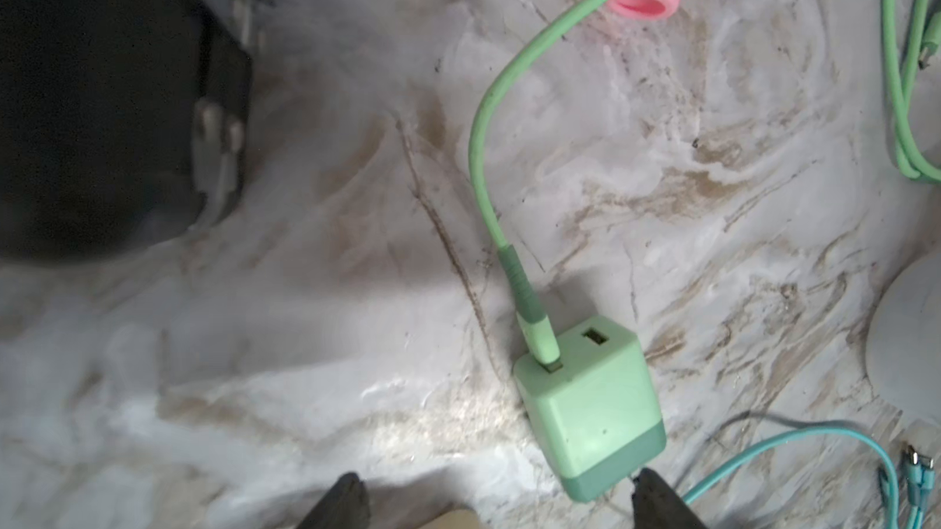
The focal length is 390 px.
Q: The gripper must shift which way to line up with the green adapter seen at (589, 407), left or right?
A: Right.
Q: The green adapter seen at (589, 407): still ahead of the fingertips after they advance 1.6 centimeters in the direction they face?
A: Yes.
